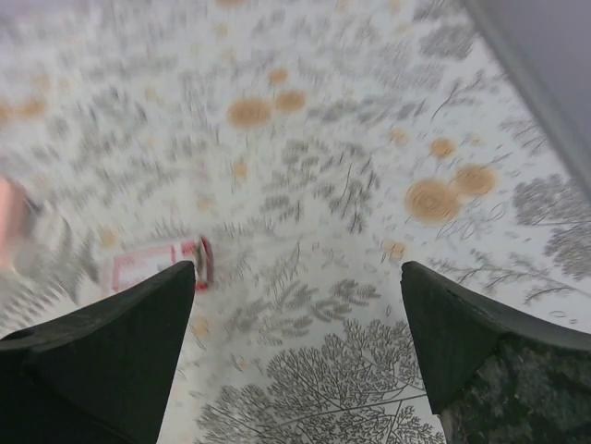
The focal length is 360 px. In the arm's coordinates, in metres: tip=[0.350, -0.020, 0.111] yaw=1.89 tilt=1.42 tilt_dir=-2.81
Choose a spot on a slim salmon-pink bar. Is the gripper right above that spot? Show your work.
Slim salmon-pink bar: at (13, 194)
Spot straight below the gripper: (313, 334)
Offset right in the image ≈ -0.209 m
Offset up in the image ≈ 0.089 m
Image right, in the arm's axes = (cos(yaw), sin(yaw)) = (cos(1.89), sin(1.89)) = (-0.314, 0.949)
Image up, in the arm's axes = (-sin(yaw), cos(yaw)) = (-0.949, -0.314)
Move = offset right × image right + offset up × image up = -0.209 × (-0.314, 0.949) + 0.089 × (-0.949, -0.314) = (-0.019, -0.226) m
New position = tip + move = (0.350, -0.020) + (-0.019, -0.226) = (0.331, -0.246) m
Distance to move = √((-0.019)² + (-0.226)²) = 0.227 m
Lined up (within 0.02 m)? 0.227 ≥ 0.02, so no
